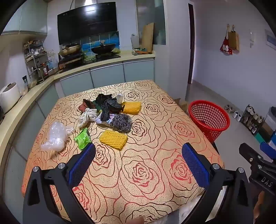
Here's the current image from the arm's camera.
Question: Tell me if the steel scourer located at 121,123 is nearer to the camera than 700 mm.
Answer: Yep

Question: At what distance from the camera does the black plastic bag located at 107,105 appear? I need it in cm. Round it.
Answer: 34 cm

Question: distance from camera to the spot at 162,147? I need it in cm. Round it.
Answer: 27 cm

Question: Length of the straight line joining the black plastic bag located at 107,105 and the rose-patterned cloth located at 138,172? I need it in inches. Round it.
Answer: 9 in

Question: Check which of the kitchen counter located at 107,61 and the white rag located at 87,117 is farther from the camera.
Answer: The kitchen counter

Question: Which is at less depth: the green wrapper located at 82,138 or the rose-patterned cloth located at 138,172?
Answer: The rose-patterned cloth

